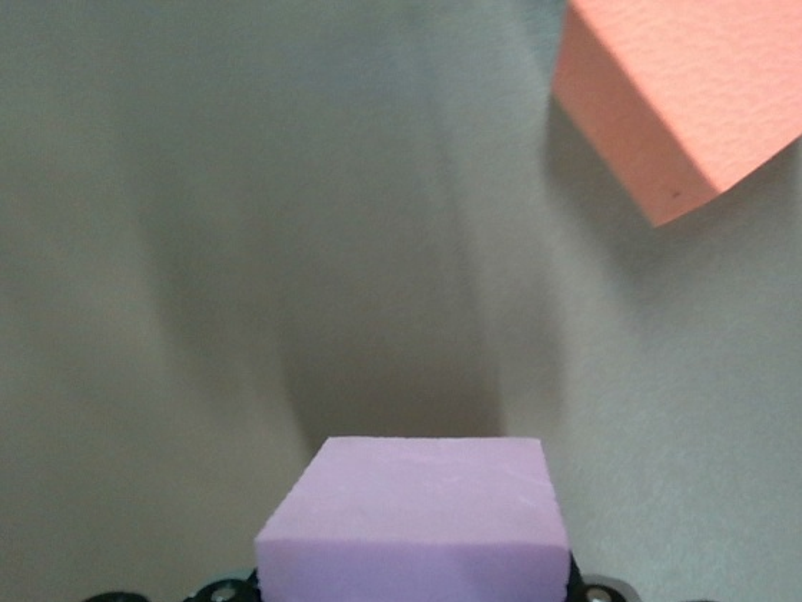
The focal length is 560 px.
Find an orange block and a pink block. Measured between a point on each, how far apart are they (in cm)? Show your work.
Orange block: at (685, 92), depth ≈ 12.8 cm
Pink block: at (416, 555), depth ≈ 10.7 cm
Gap across the image ≈ 11.6 cm
Depth gap = 12.8 - 10.7 = 2.1 cm
Total distance = √(gap across the image² + depth gap²) = √(11.6² + 2.1²) = 11.8 cm
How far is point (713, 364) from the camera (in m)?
0.19
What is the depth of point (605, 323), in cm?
19.5
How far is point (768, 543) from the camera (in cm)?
19.8
